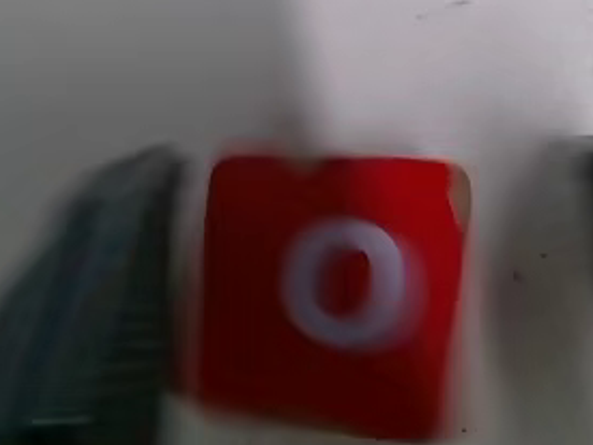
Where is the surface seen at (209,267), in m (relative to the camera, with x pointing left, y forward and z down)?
(0.010, 0.102, 0.005)

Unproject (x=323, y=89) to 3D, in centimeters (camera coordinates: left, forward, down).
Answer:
(-0.4, 11.4, -1.8)

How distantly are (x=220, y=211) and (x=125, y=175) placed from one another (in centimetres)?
1.3

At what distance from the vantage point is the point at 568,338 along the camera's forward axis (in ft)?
0.338

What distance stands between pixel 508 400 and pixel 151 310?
0.142 feet

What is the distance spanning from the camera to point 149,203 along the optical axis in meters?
0.089

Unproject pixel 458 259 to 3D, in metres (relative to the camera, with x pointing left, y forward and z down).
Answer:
(-0.018, 0.099, 0.004)

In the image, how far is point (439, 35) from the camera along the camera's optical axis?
11.4cm

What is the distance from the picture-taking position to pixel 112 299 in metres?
0.073

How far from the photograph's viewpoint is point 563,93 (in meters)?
0.110

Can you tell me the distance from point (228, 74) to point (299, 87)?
0.010m

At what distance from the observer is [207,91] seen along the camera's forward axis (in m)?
0.117

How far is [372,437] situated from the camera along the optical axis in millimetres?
102

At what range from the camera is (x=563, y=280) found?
105mm

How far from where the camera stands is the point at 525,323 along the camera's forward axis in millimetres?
104

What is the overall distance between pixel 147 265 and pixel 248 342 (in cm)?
1.9
